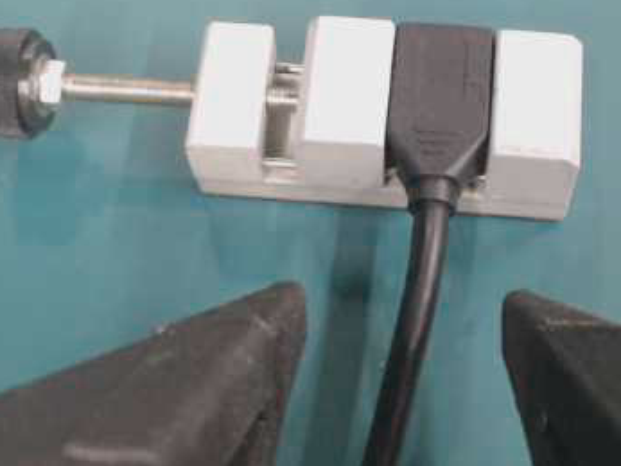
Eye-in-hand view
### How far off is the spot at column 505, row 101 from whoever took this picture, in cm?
17.7 cm.

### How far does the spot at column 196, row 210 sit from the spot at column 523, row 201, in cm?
5.5 cm.

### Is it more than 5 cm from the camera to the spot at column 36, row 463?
Yes.

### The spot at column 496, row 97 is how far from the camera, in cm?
17.8 cm.

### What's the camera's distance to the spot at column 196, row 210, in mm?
194 mm.

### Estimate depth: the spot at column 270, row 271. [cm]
18.9 cm.

